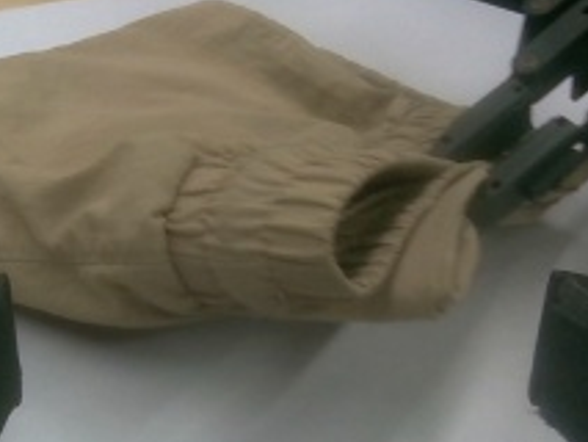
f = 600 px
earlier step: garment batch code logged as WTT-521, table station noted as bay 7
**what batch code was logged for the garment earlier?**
it was WTT-521

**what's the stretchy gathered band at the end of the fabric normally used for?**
it keeps the end of the garment snug around a wrist or ankle.

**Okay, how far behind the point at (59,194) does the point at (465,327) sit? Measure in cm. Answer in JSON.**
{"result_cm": 5}

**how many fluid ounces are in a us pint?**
there are 16 us fluid ounces in a us pint.

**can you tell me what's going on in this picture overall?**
a tan garment with a gathered, elasticated cuff is lying on a pale surface, with the cuff opening facing to the right. dark mechanical parts reach in at the upper right next to the fabric, and dark gripper tips show at the left and right edges. the picture is a bit soft and blurry.

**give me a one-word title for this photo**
cuff

